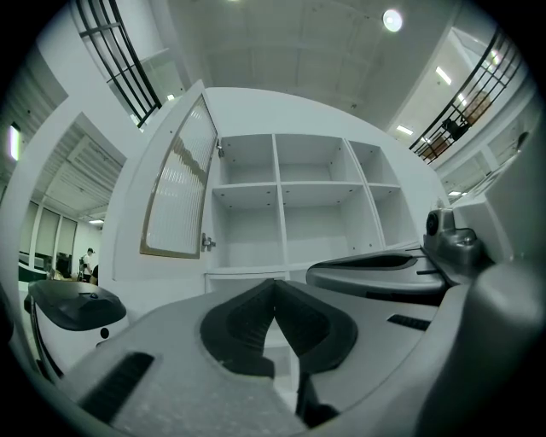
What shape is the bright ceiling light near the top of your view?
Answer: The bright ceiling light is round.
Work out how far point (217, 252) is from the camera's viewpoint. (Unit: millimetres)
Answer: 500 mm
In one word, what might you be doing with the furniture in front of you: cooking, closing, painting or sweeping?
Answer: Closing
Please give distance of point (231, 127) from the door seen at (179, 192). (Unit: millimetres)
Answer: 1002 mm
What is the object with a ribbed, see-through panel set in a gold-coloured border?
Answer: It is an open cabinet door with a glass panel.
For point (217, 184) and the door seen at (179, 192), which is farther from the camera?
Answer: point (217, 184)
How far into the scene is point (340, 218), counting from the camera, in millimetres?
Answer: 718 mm
